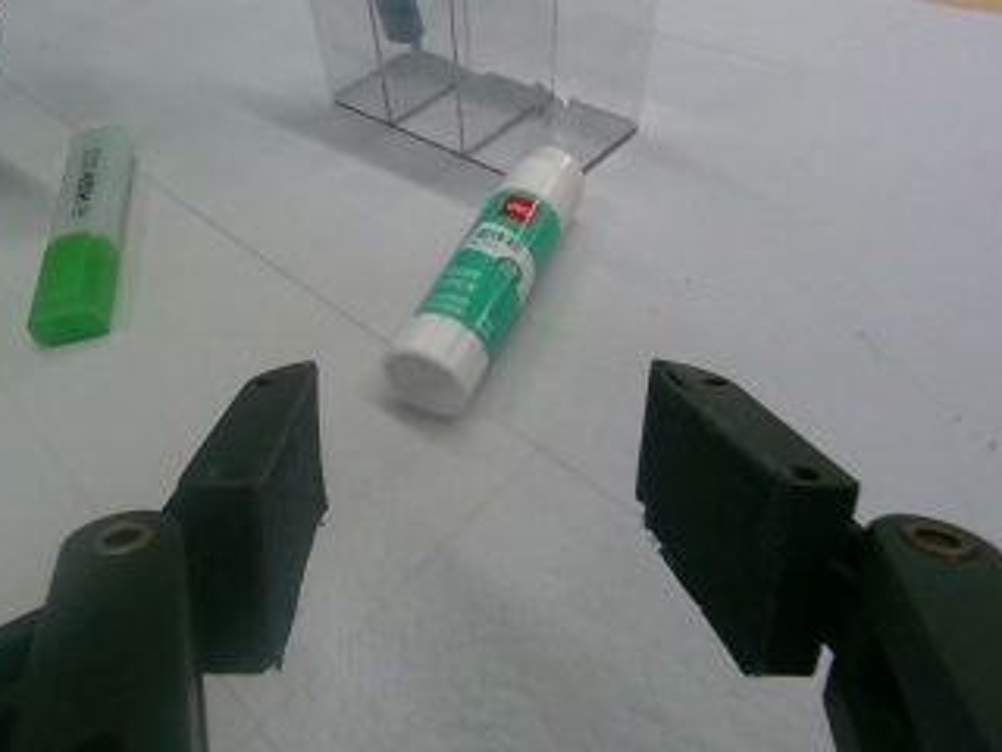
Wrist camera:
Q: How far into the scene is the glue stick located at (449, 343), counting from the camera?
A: 17.3 cm.
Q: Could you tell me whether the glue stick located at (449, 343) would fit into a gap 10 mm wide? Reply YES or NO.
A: NO.
